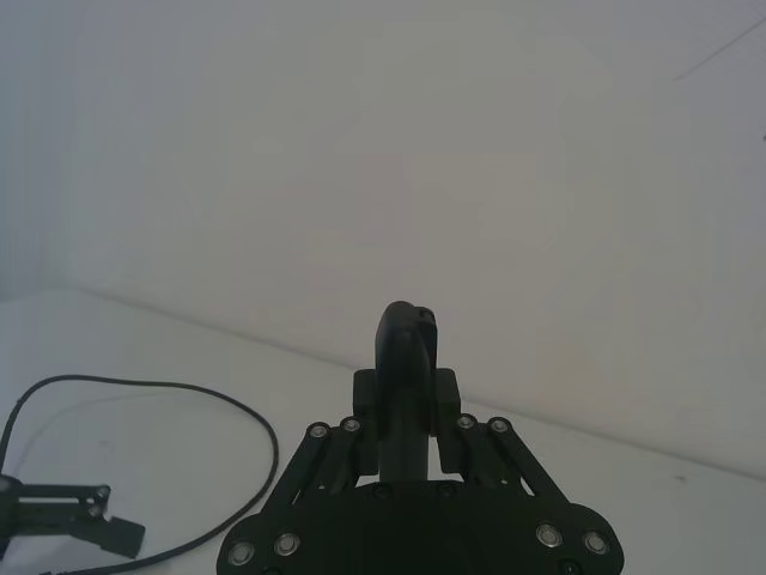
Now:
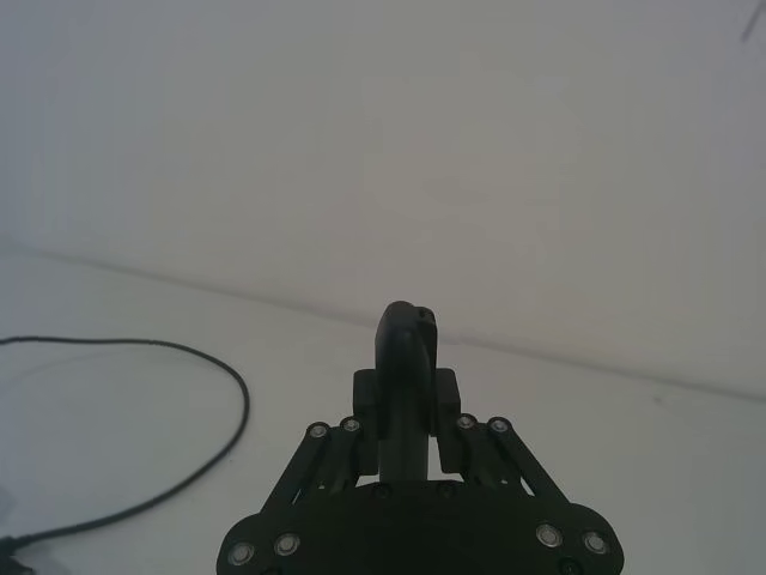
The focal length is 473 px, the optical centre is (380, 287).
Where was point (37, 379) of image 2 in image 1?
[79, 419]
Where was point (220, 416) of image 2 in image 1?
[251, 465]
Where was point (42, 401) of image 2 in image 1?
[83, 442]
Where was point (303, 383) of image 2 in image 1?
hidden
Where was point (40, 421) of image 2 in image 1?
[80, 461]
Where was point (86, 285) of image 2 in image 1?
[127, 328]
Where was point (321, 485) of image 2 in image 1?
on the gripper
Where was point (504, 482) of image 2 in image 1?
on the gripper
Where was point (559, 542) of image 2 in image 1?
on the gripper
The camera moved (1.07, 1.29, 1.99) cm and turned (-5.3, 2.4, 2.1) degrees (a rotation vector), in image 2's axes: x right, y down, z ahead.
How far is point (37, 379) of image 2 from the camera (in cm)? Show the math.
Match in image 1: (79, 419)
Lens distortion: small
Without the rotation = (79, 419) rotated by (5.3, -2.4, -2.1) degrees = (62, 387)
Parallax in x = 62 - 37 = 25 px
Pixels from centre = 62 - 380 = -318 px
Depth = (focal length · move right - pixels from centre · move ahead) / parallax = (473 · 1.07 - (-318) · 1.99) / 25 = (506.11 - (-632.82)) / 25 = 1138.93 / 25 = 45.6 cm
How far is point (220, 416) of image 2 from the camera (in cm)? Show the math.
Match in image 1: (251, 465)
Lens distortion: small
Without the rotation = (251, 465) rotated by (5.3, -2.4, -2.1) degrees = (239, 423)
Parallax in x = 239 - 220 = 19 px
Pixels from centre = 239 - 380 = -141 px
Depth = (focal length · move right - pixels from centre · move ahead) / parallax = (473 · 1.07 - (-141) · 1.99) / 19 = (506.11 - (-280.59)) / 19 = 786.7 / 19 = 41.4 cm
